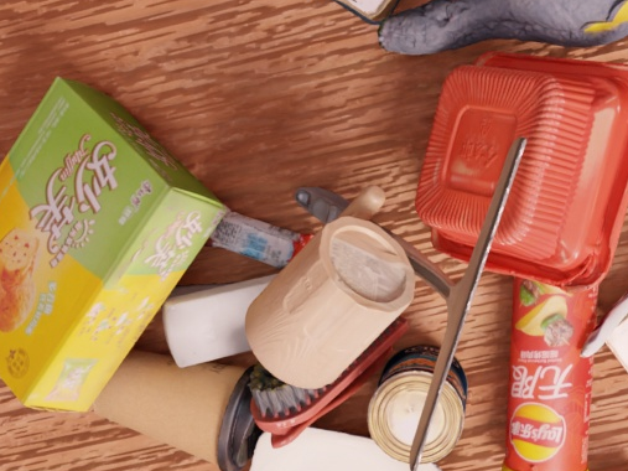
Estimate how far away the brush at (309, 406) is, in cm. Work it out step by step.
Edge pixels: (247, 382), (406, 330)
Physical span across the line of sight ≈ 13.2 cm
Span in the image = √((406 − 247)² + (382 − 330)²) = 167 px
Focal length ≈ 1140 px
Depth = focal length × physical span / span in the image = 1140 × 13.2 / 167 = 90.1 cm
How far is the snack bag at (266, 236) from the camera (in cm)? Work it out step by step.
Edge pixels: (216, 225), (298, 252)
Physical span across the line of sight ≈ 7.0 cm
Span in the image = √((298 − 216)² + (252 − 225)²) = 86 px
Depth = focal length × physical span / span in the image = 1140 × 7.0 / 86 = 92.8 cm
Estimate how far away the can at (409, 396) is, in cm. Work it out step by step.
Edge pixels: (422, 344), (422, 464)
Physical span across the line of sight ≈ 9.5 cm
Span in the image = 464 − 344 = 120 px
Depth = focal length × physical span / span in the image = 1140 × 9.5 / 120 = 90.2 cm
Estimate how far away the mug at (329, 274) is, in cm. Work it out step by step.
Edge pixels: (264, 368), (395, 240)
Physical span across the line of sight ≈ 13.2 cm
Span in the image = √((395 − 264)² + (368 − 240)²) = 183 px
Depth = focal length × physical span / span in the image = 1140 × 13.2 / 183 = 82.2 cm
